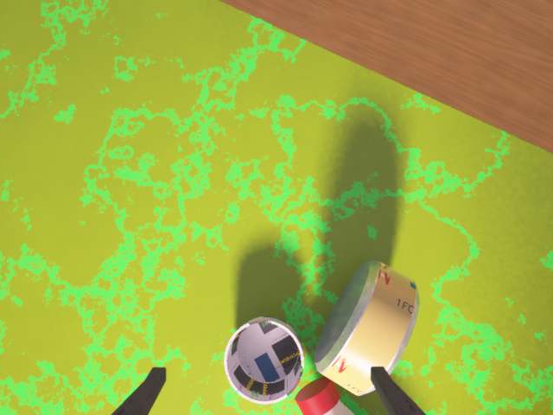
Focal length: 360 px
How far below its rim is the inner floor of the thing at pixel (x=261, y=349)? ~31 mm
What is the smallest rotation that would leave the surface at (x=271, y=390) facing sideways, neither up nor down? ~5 deg
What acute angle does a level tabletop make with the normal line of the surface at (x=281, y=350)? ~90 deg
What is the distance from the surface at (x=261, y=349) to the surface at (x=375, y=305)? ~119 mm
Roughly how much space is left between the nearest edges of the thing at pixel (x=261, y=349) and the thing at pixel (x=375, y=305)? ~8 mm
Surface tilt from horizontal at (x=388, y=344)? ~1 deg
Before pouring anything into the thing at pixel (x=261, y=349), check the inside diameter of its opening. ~54 mm
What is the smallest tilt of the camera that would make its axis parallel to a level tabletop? ~82 deg
